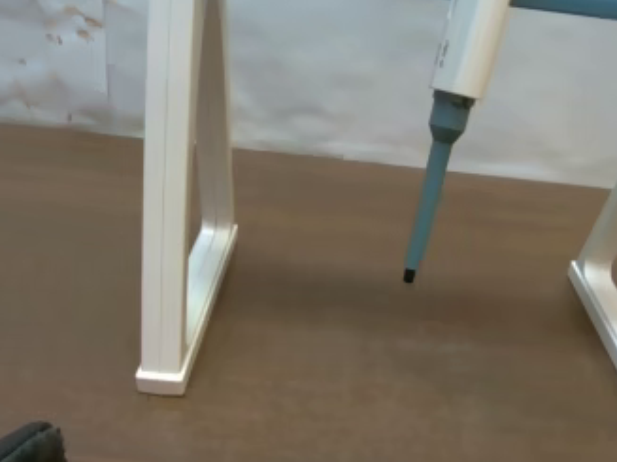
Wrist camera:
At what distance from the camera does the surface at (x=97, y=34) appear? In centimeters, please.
roughly 59.4 centimeters
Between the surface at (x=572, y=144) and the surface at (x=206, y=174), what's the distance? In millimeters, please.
roughly 382 millimeters
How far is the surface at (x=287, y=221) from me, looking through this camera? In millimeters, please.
roughly 512 millimeters
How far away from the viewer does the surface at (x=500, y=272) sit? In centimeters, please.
roughly 46.5 centimeters
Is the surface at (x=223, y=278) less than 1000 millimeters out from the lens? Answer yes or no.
yes
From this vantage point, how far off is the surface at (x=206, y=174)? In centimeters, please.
roughly 43.7 centimeters
